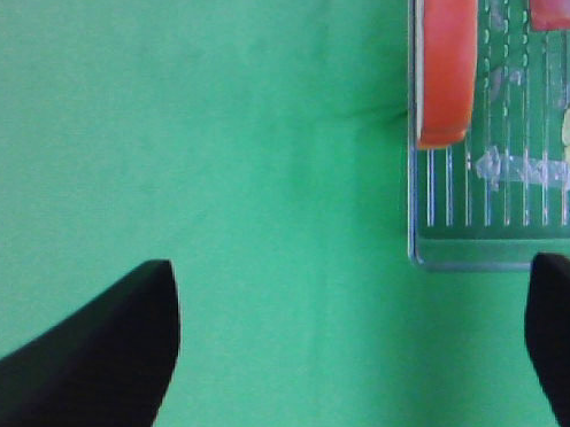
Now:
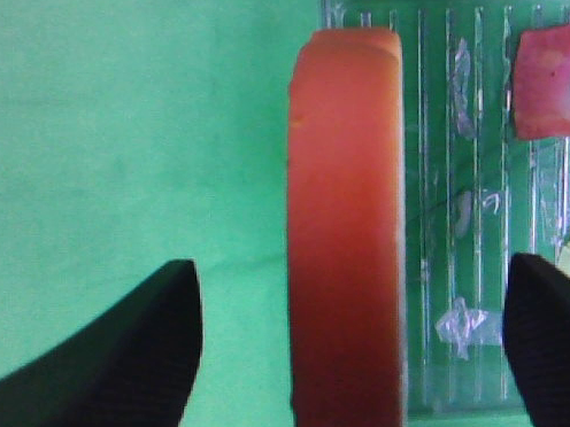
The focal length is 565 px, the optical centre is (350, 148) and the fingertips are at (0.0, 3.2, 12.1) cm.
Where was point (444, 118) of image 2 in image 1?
[483, 17]
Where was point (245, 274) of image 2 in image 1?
[340, 123]
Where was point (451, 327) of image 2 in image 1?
[486, 166]
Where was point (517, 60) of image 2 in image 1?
out of view
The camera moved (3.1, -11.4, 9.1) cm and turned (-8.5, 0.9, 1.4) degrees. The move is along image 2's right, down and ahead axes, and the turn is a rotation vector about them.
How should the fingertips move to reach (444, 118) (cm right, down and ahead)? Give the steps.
Match in image 1: (483, 17)
Lens distortion: small
Without the rotation = (483, 17) rotated by (8.5, -0.9, -1.4) degrees = (475, -78)
Shift in y = -78 − 118 = -196 px
Pixels from centre = -78 − 148 = -226 px
Depth = (focal length × move down − pixels from centre × move ahead) / shift = (565 × (-11.4) − (-226) × 9.1) / (-196) = (-6441 − (-2056.6)) / (-196) = -4384.4 / (-196) = 22.4 cm
Right of the camera = (x − centre x) × depth / focal length = (444 − 350) × 22.4 / 565 = 3.7 cm
Down from the camera = (y − centre y) × depth / focal length = (118 − 148) × 22.4 / 565 = -1.2 cm
Offset = (right, down, depth) − fingertips = (3.7, -1.2, 22.4) − (0.0, 3.2, 12.1) = (3.7, -4.4, 10.3) cm
Between the fingers? no
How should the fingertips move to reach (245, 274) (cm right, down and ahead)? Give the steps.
Match in image 1: (340, 123)
Lens distortion: small
Without the rotation = (340, 123) rotated by (8.5, -0.9, -1.4) degrees = (329, 38)
Shift in y = 38 − 274 = -236 px
Pixels from centre = 38 − 148 = -110 px
Depth = (focal length × move down − pixels from centre × move ahead) / shift = (565 × (-11.4) − (-110) × 9.1) / (-236) = (-6441 − (-1001)) / (-236) = -5440 / (-236) = 23.1 cm
Right of the camera = (x − centre x) × depth / focal length = (245 − 350) × 23.1 / 565 = -4.3 cm
Down from the camera = (y − centre y) × depth / focal length = (274 − 148) × 23.1 / 565 = 5.2 cm
Offset = (right, down, depth) − fingertips = (-4.3, 5.2, 23.1) − (0.0, 3.2, 12.1) = (-4.3, 2.0, 11.0) cm
Between the fingers? no
